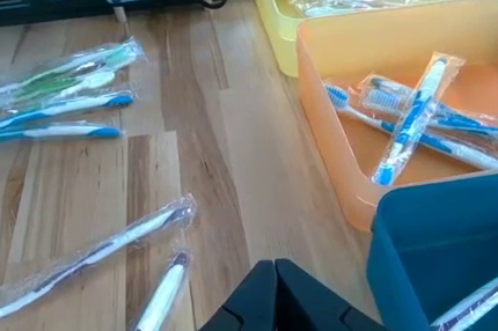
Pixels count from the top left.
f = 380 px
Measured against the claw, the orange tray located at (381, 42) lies right.
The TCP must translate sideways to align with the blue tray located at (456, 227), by 13 centimeters right.
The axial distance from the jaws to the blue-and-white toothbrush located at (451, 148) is 20 centimeters.
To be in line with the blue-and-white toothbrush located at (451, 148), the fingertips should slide 16 centimeters right.
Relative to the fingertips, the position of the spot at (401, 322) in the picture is lower.
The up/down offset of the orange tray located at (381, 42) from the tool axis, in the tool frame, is 8 centimeters up.
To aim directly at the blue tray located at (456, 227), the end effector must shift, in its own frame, down.
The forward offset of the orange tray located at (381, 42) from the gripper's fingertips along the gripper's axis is 28 centimeters.
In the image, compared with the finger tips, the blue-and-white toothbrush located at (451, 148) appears higher.
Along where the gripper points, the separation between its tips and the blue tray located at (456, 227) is 14 centimeters.
